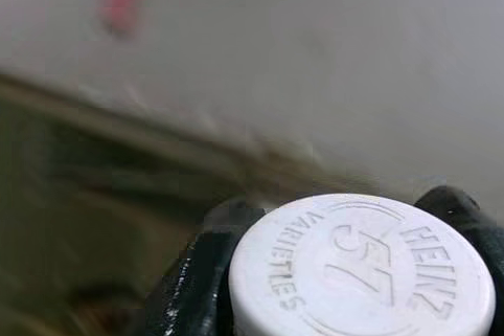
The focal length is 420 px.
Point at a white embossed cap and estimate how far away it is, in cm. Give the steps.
Pixel: (362, 300)
Edge pixels: (234, 318), (491, 318)
Span in the image = 491 - 234 = 257 px
Real span ~ 3.5 cm
Distance = focal length * real span / span in the image = 420 * 3.5 / 257 = 5.7 cm
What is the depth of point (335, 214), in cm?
7.2
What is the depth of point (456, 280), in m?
0.061
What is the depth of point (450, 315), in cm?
5.7
